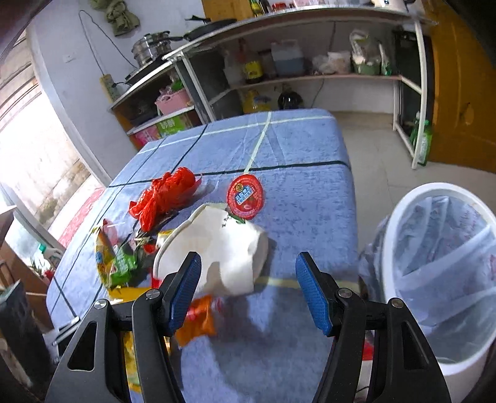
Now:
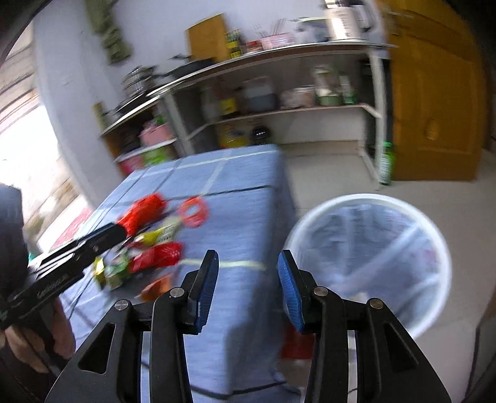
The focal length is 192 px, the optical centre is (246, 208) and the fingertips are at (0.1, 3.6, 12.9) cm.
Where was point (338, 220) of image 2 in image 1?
[419, 212]
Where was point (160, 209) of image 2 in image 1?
[190, 190]
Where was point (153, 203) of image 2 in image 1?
[179, 182]
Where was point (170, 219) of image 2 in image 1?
[206, 204]
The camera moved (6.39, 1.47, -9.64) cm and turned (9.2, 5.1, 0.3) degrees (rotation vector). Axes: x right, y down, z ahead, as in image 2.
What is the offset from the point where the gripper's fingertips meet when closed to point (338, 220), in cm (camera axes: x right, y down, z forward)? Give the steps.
Match in image 1: (419, 212)
Lens distortion: too large to triangulate
Depth ≈ 29.4 cm
Right of the camera ≈ 15.4 cm
Down from the camera ≈ 2.1 cm
Offset = (right, down, depth) - fingertips = (15.4, 2.1, 29.4) - (0.1, 3.6, 12.9) = (15.3, -1.5, 16.5) cm
Between the fingers? no
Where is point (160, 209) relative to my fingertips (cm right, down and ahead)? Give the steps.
Match in image 1: (190, 190)
Lens distortion: small
Without the rotation = (190, 190) rotated by (-9.2, -5.1, -0.3) degrees = (171, 221)
Shift in y = 221 - 209 = 12 px
Pixels from centre = 221 - 208 = 13 px
Depth = (focal length · move down - pixels from centre · move ahead) / shift = (192 · 1.47 - 13 · (-9.64)) / 12 = (282.24 - (-125.32)) / 12 = 407.56 / 12 = 34.0 cm
Right of the camera ≈ -16.5 cm
Down from the camera ≈ 0.2 cm
Offset = (right, down, depth) - fingertips = (-16.5, 0.2, 34.0) - (0.1, 3.6, 12.9) = (-16.6, -3.4, 21.1) cm
Between the fingers? no
